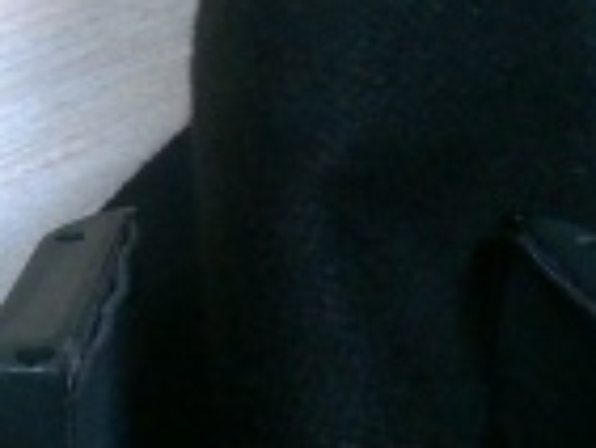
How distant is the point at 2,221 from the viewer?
13.3 cm

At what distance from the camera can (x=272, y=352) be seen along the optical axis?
8.6cm

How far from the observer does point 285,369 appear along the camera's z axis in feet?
0.282

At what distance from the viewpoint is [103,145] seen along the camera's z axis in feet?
0.454
